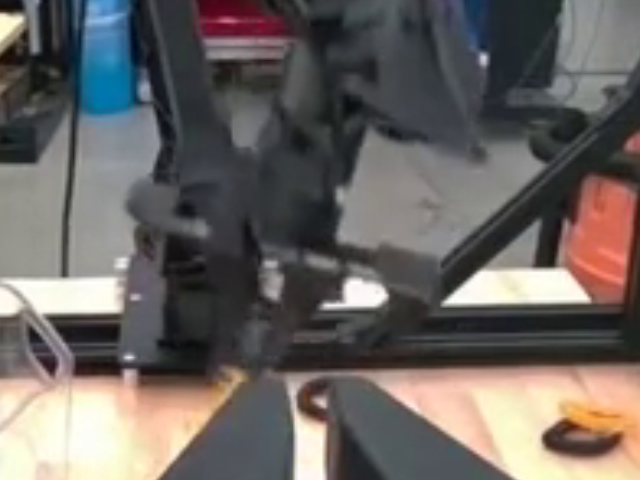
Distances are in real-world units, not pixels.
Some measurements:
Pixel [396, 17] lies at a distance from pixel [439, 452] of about 469 mm.
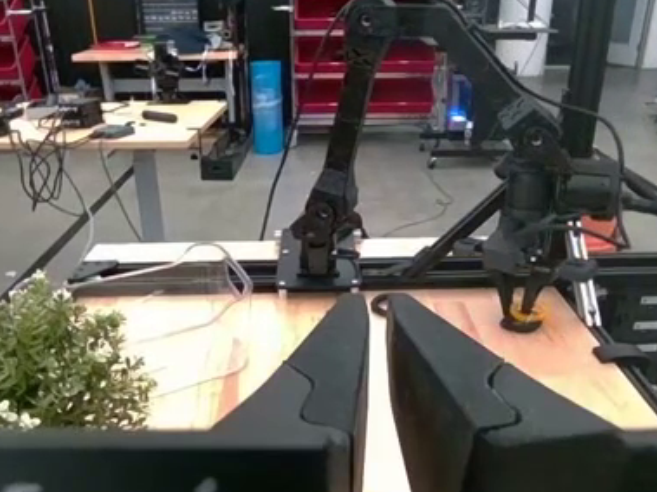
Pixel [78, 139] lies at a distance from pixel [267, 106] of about 2440 mm.
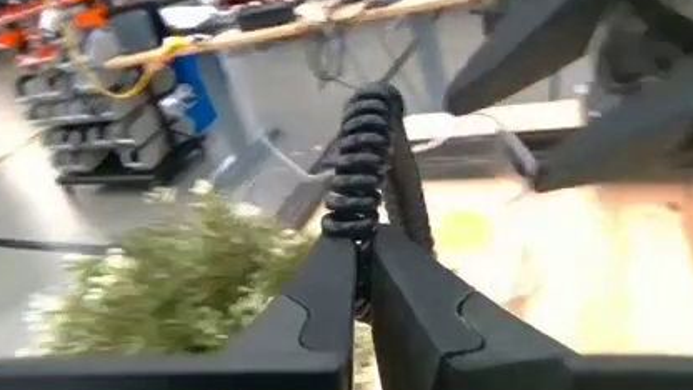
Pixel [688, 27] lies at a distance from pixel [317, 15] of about 1941 mm.
